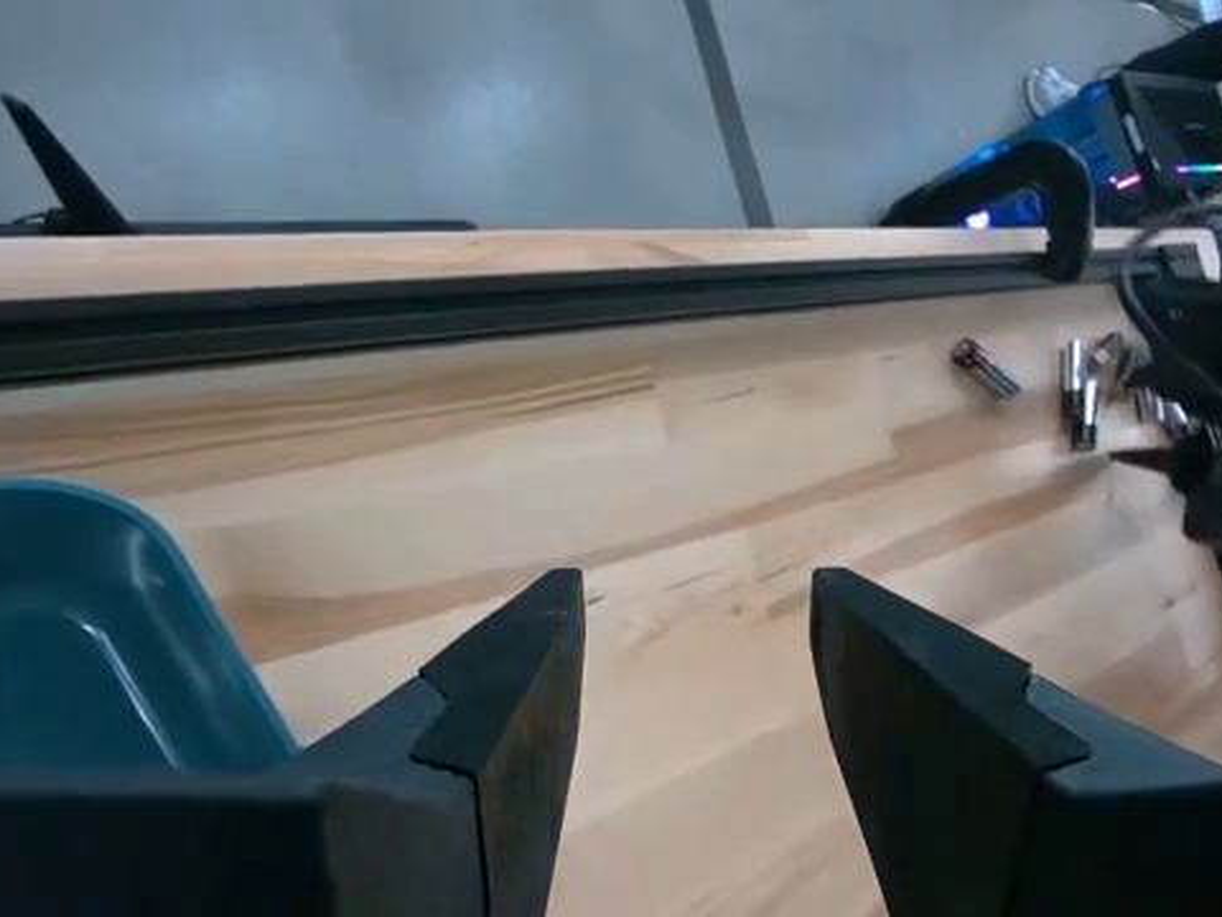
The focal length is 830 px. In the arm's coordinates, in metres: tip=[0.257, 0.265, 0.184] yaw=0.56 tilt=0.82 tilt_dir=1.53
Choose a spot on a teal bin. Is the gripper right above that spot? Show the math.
Teal bin: pixel (21, 587)
Spot straight below the gripper: (359, 676)
Error right in the picture: about -0.094 m
Error up in the picture: about 0.020 m
Picture right, in the arm's axes = (cos(yaw), sin(yaw)) = (cos(0.56), sin(0.56)) = (0.847, 0.531)
Picture up, in the arm's axes = (-sin(yaw), cos(yaw)) = (-0.531, 0.847)
Move = error right * picture right + error up * picture up = -0.094 * (0.847, 0.531) + 0.020 * (-0.531, 0.847) = (-0.090, -0.033) m
Goal = tip + move = (0.257, 0.265) + (-0.090, -0.033) = (0.167, 0.232) m
Distance to move = sqrt((-0.090)^2 + (-0.033)^2) = 0.096 m
Lined up (within 0.02 m)? 0.096 >= 0.02, so no
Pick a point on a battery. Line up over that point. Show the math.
Battery: pixel (971, 357)
Spot straight below the gripper: (359, 676)
Error right in the picture: about 0.330 m
Error up in the picture: about 0.186 m
Picture right, in the arm's axes = (cos(yaw), sin(yaw)) = (cos(0.56), sin(0.56)) = (0.847, 0.531)
Picture up, in the arm's axes = (-sin(yaw), cos(yaw)) = (-0.531, 0.847)
Move = error right * picture right + error up * picture up = 0.330 * (0.847, 0.531) + 0.186 * (-0.531, 0.847) = (0.181, 0.333) m
Goal = tip + move = (0.257, 0.265) + (0.181, 0.333) = (0.438, 0.598) m
Distance to move = sqrt(0.181^2 + 0.333^2) = 0.379 m
Lined up before the move (within 0.02 m)? 0.379 >= 0.02, so no
